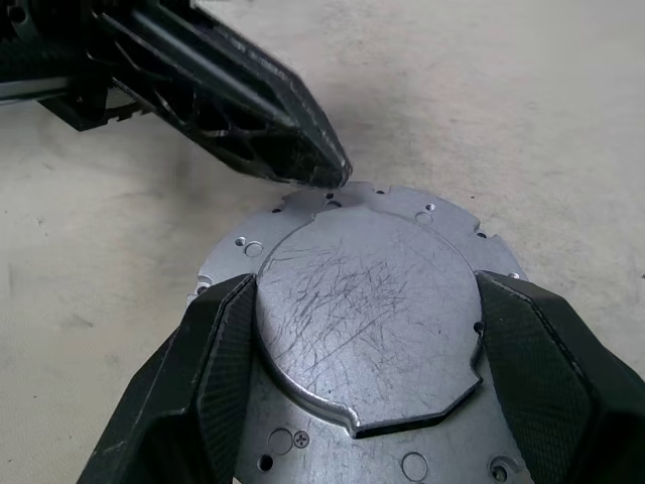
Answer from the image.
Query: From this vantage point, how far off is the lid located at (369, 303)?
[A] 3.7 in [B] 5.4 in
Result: A
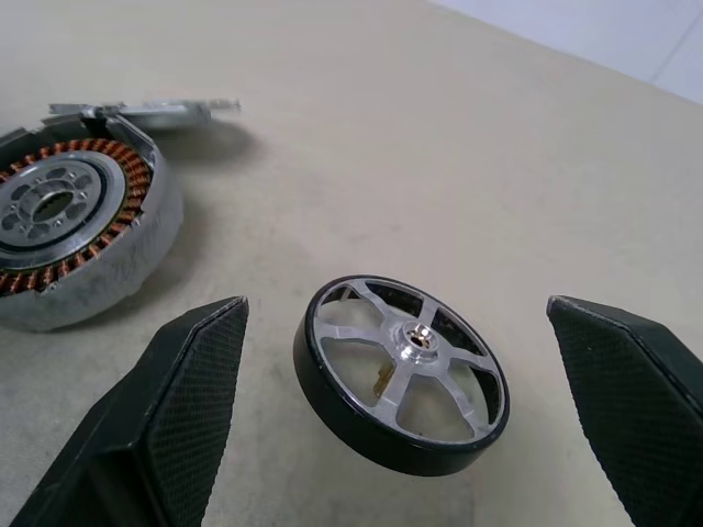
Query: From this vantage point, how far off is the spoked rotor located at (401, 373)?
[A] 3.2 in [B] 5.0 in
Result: B
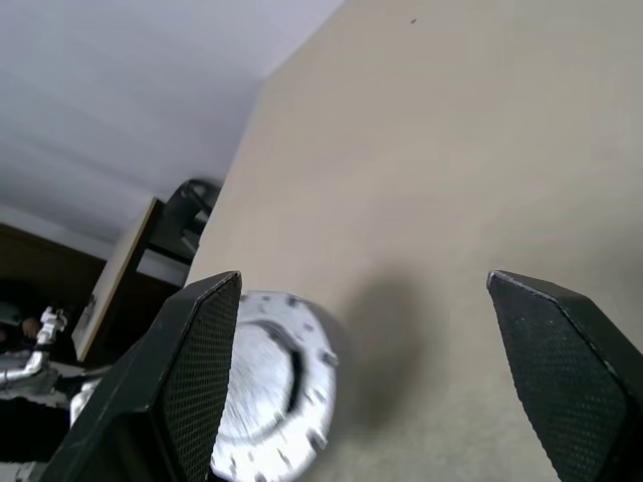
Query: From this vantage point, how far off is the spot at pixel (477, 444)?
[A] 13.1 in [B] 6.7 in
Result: B
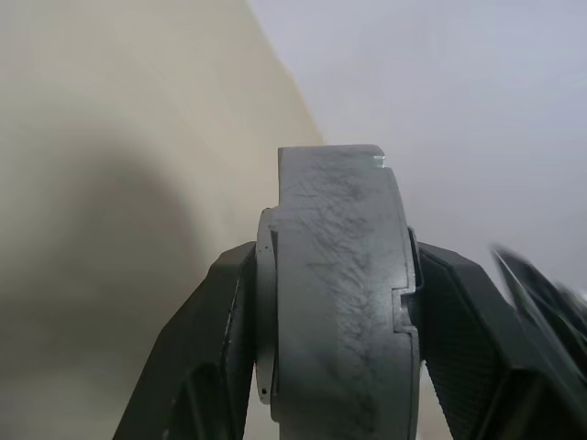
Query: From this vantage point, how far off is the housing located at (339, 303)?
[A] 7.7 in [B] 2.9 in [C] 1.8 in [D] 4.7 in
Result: B
